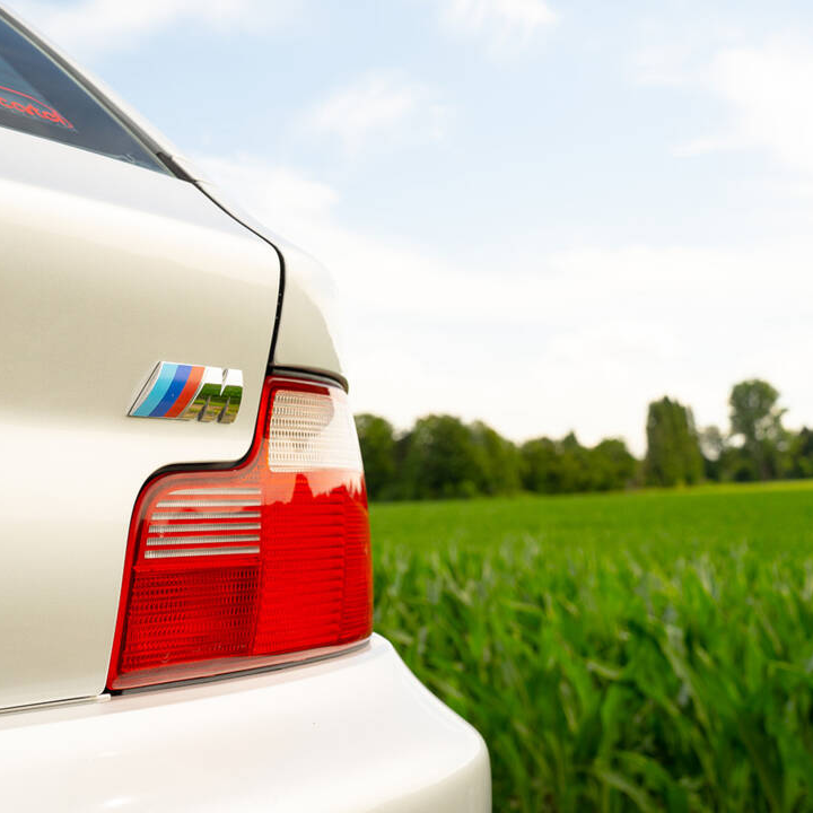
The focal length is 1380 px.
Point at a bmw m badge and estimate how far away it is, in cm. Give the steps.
Pixel: (190, 393)
Edge pixels: (134, 400), (243, 392)
Span in pixels = √((243 - 134)² + (400 - 392)²) = 109 px
True span ≈ 6.1 cm
Distance = focal length × true span / span in pixels = 1380 × 6.1 / 109 = 77.2 cm
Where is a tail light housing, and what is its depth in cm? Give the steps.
Pixel: (251, 550)
Edge pixels: (129, 688), (352, 419)
Span in pixels = √((352 - 129)² + (688 - 419)²) = 349 px
True span ≈ 20.5 cm
Distance = focal length × true span / span in pixels = 1380 × 20.5 / 349 = 81.1 cm
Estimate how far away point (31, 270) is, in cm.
72.0
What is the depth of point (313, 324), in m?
0.84
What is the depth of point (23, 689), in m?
0.72
